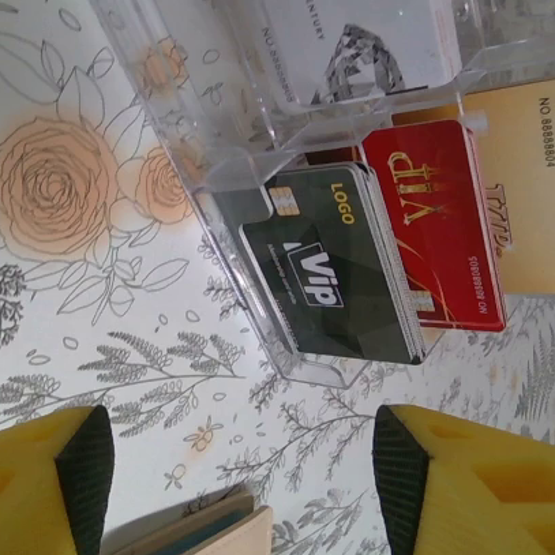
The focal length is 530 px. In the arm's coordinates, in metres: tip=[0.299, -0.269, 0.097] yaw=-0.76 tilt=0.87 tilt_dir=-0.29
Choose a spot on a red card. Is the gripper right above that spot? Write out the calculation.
Red card: pixel (439, 228)
Going straight down, the gripper lands at: (32, 340)
Gap right in the picture ≈ 0.115 m
Gap up in the picture ≈ 0.027 m
Picture right, in the arm's axes = (cos(yaw), sin(yaw)) = (cos(-0.76), sin(-0.76)) = (0.725, -0.689)
Picture up, in the arm's axes = (-sin(yaw), cos(yaw)) = (0.689, 0.725)
Move = gap right × picture right + gap up × picture up = 0.115 × (0.725, -0.689) + 0.027 × (0.689, 0.725) = (0.102, -0.060) m
New position = tip + move = (0.299, -0.269) + (0.102, -0.060) = (0.401, -0.329) m
Length of the move = √(0.102² + (-0.060)²) = 0.118 m
Lined up (within 0.02 m)? 0.118 ≥ 0.02, so no
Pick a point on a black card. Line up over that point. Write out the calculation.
Black card: pixel (337, 269)
Going straight down, the gripper lands at: (32, 340)
Gap right in the picture ≈ 0.091 m
Gap up in the picture ≈ 0.013 m
Picture right, in the arm's axes = (cos(yaw), sin(yaw)) = (cos(-0.76), sin(-0.76)) = (0.725, -0.689)
Picture up, in the arm's axes = (-sin(yaw), cos(yaw)) = (0.689, 0.725)
Move = gap right × picture right + gap up × picture up = 0.091 × (0.725, -0.689) + 0.013 × (0.689, 0.725) = (0.075, -0.053) m
New position = tip + move = (0.299, -0.269) + (0.075, -0.053) = (0.374, -0.322) m
Length of the move = √(0.075² + (-0.053)²) = 0.092 m
Lined up before moving (within 0.02 m)? 0.092 ≥ 0.02, so no
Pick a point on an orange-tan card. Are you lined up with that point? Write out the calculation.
Orange-tan card: pixel (543, 180)
Going straight down, the gripper lands at: (32, 340)
Gap right in the picture ≈ 0.136 m
Gap up in the picture ≈ 0.043 m
Picture right, in the arm's axes = (cos(yaw), sin(yaw)) = (cos(-0.76), sin(-0.76)) = (0.725, -0.689)
Picture up, in the arm's axes = (-sin(yaw), cos(yaw)) = (0.689, 0.725)
Move = gap right × picture right + gap up × picture up = 0.136 × (0.725, -0.689) + 0.043 × (0.689, 0.725) = (0.128, -0.063) m
New position = tip + move = (0.299, -0.269) + (0.128, -0.063) = (0.427, -0.332) m
Length of the move = √(0.128² + (-0.063)²) = 0.143 m
Lined up (within 0.02 m)? 0.143 ≥ 0.02, so no
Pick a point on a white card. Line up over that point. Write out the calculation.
White card: pixel (337, 3)
Going straight down, the gripper lands at: (32, 340)
Gap right in the picture ≈ 0.070 m
Gap up in the picture ≈ 0.094 m
Picture right, in the arm's axes = (cos(yaw), sin(yaw)) = (cos(-0.76), sin(-0.76)) = (0.725, -0.689)
Picture up, in the arm's axes = (-sin(yaw), cos(yaw)) = (0.689, 0.725)
Move = gap right × picture right + gap up × picture up = 0.070 × (0.725, -0.689) + 0.094 × (0.689, 0.725) = (0.116, 0.020) m
New position = tip + move = (0.299, -0.269) + (0.116, 0.020) = (0.415, -0.249) m
Length of the move = √(0.116² + 0.020²) = 0.118 m
Lined up before moving (within 0.02 m)? 0.118 ≥ 0.02, so no
